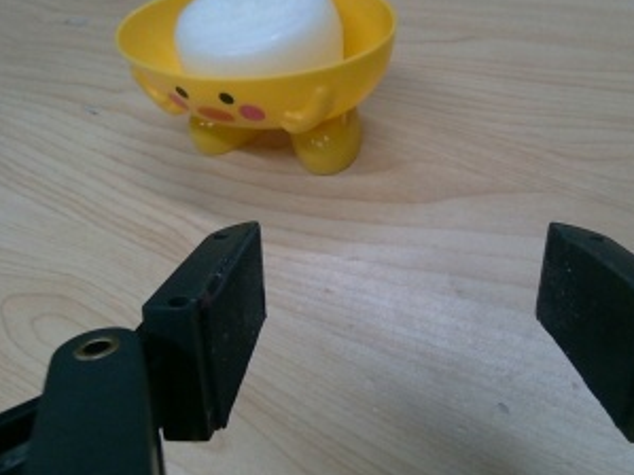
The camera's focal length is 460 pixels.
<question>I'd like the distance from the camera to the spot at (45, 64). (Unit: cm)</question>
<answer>Approximately 33.2 cm</answer>
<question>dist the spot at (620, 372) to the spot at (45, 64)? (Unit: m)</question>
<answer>Approximately 0.377 m</answer>
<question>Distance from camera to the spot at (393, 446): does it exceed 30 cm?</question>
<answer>No</answer>
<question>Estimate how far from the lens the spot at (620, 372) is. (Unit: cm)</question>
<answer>Approximately 7.2 cm</answer>
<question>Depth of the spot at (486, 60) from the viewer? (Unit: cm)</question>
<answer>Approximately 22.8 cm</answer>
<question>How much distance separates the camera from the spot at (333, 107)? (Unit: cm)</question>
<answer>Approximately 17.5 cm</answer>
